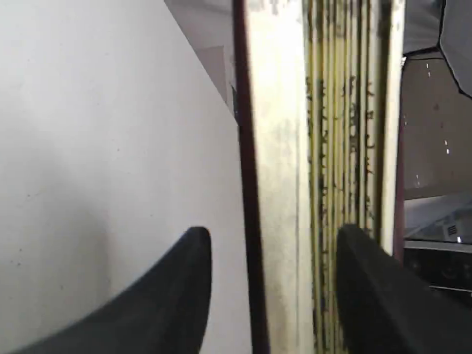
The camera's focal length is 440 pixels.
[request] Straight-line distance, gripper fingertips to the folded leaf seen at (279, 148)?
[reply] Approx. 33 millimetres
